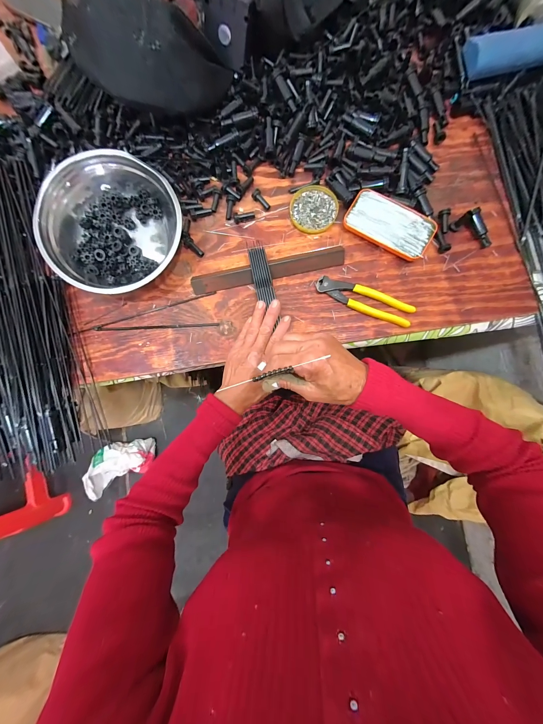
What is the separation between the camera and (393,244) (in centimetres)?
42.4

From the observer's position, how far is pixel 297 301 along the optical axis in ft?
1.42

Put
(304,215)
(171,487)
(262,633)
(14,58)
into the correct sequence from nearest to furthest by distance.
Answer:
(262,633)
(171,487)
(304,215)
(14,58)

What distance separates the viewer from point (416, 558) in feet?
0.68

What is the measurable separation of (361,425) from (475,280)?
1.059 ft

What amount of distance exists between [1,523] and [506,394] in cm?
164.5

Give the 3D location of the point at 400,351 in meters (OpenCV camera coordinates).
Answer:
(0.607, -0.049, 1.175)

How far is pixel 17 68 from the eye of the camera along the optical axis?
51.1 cm

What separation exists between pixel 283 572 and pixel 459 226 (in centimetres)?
56.5

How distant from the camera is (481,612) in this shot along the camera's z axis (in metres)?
0.17

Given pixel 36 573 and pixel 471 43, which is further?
pixel 36 573

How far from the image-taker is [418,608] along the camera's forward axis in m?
0.17

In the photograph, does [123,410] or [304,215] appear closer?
[304,215]

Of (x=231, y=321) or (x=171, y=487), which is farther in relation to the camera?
(x=231, y=321)

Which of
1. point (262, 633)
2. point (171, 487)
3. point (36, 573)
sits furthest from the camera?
point (36, 573)

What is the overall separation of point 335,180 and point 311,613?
22.84 inches

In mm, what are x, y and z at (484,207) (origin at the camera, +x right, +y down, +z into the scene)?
(375, -273, 441)

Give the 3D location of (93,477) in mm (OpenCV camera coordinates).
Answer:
(-742, 480, 1039)

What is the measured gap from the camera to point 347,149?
450 mm

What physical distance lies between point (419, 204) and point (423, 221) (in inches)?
1.33

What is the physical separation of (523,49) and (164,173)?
64.4 centimetres

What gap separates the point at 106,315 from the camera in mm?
452

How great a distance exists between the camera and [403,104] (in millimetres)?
455
